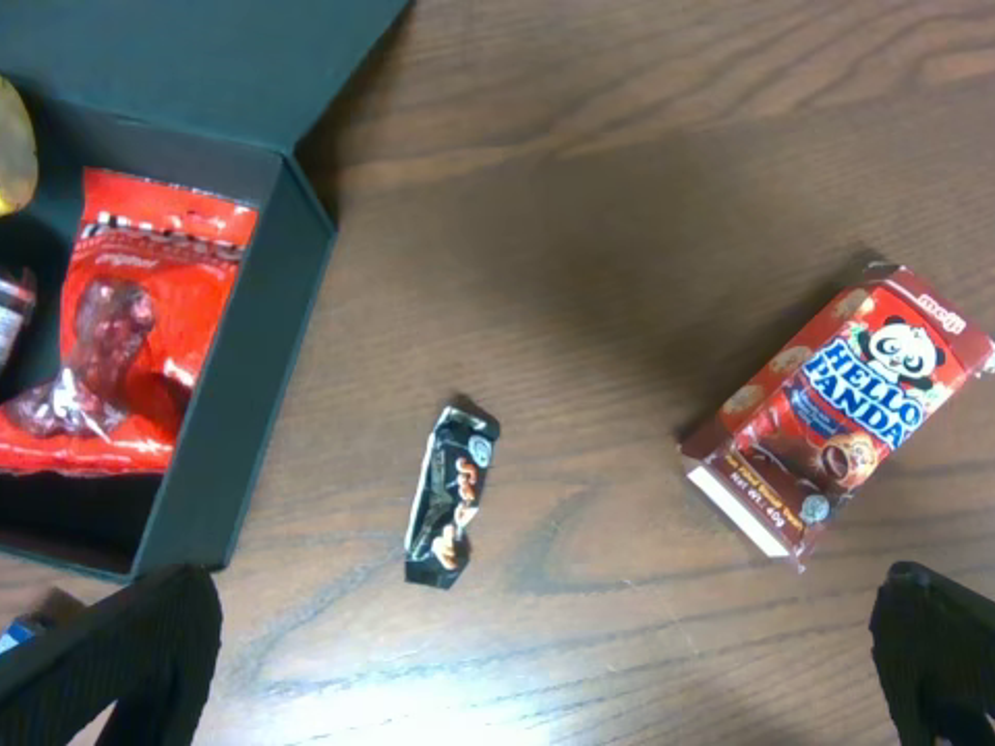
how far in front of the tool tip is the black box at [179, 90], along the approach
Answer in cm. 24.1 centimeters
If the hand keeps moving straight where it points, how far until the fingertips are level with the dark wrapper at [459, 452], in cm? 19.9 centimeters
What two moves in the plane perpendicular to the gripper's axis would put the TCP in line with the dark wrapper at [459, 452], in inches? 1.6 inches to the left, 3.7 inches down
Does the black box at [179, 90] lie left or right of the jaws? Left
